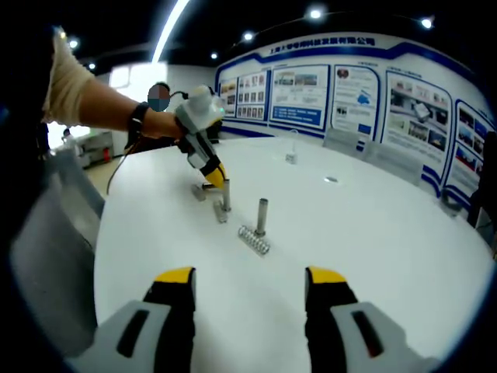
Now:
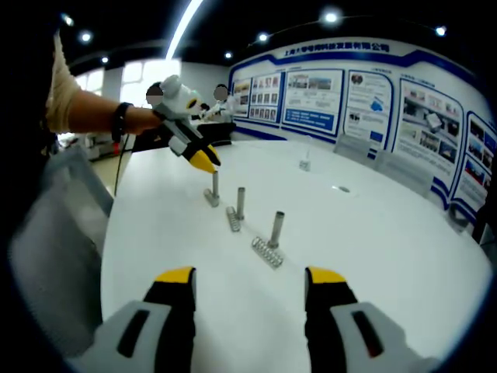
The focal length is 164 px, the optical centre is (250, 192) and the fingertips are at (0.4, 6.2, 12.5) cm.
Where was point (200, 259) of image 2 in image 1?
[195, 255]
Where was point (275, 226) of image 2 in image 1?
[260, 213]
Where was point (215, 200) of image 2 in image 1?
[202, 195]
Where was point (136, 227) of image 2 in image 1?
[128, 225]
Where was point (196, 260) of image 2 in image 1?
[192, 258]
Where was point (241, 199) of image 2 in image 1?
[227, 190]
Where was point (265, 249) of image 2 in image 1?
[252, 237]
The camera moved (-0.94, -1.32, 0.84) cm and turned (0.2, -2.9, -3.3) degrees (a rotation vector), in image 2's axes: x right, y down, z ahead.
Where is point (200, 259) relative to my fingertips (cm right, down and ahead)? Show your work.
Match in image 1: (195, 255)
Lens distortion: small
Without the rotation = (195, 255) rotated by (-0.2, 2.9, 3.3) degrees = (201, 252)
Disparity in y = 252 - 259 = -7 px, too small to triangulate
Depth by eye ≈ 19.3 cm
Right of the camera ≈ -6.5 cm
Down from the camera ≈ 8.7 cm
From the fingertips = (right, down, depth) - fingertips = (-6.5, 8.7, 19.3) - (0.4, 6.2, 12.5) = (-6.9, 2.5, 6.8) cm
Between the fingers? no
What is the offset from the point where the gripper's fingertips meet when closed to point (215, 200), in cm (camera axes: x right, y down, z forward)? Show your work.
Match in image 1: (202, 195)
Lens distortion: small
Without the rotation = (202, 195) rotated by (-0.2, 2.9, 3.3) degrees = (211, 193)
Disparity in y = 193 - 200 = -7 px, too small to triangulate
Depth by eye ≈ 31.2 cm
Right of the camera ≈ -6.9 cm
Down from the camera ≈ 1.7 cm
From the fingertips = (right, down, depth) - fingertips = (-6.9, 1.7, 31.2) - (0.4, 6.2, 12.5) = (-7.3, -4.5, 18.7) cm
Between the fingers? no
